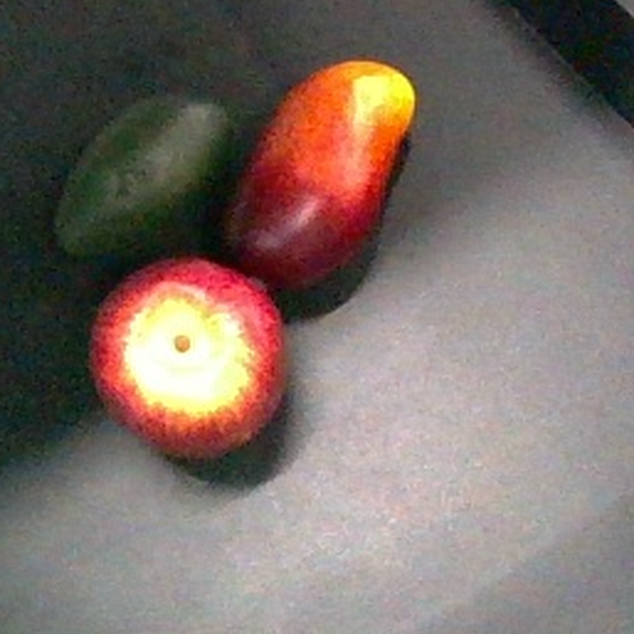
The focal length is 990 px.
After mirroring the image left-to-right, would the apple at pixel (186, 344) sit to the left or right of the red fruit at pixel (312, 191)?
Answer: right
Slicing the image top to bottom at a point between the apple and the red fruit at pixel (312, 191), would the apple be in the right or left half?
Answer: left
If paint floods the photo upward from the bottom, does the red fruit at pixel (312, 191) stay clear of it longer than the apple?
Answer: yes
